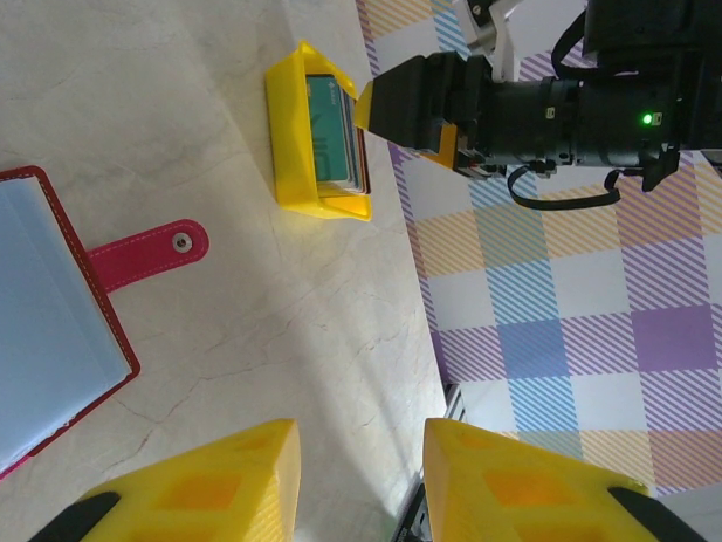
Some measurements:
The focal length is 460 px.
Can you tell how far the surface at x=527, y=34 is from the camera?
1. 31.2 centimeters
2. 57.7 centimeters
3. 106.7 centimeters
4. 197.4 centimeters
2. 57.7 centimeters
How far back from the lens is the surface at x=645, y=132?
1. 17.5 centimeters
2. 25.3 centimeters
2. 25.3 centimeters
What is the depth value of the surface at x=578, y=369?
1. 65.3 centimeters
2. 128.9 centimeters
1. 65.3 centimeters
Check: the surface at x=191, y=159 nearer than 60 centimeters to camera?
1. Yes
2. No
1. Yes
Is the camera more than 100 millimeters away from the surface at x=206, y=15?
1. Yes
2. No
1. Yes
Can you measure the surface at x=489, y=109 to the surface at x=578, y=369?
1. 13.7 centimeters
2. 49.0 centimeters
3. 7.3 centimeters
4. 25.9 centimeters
2. 49.0 centimeters
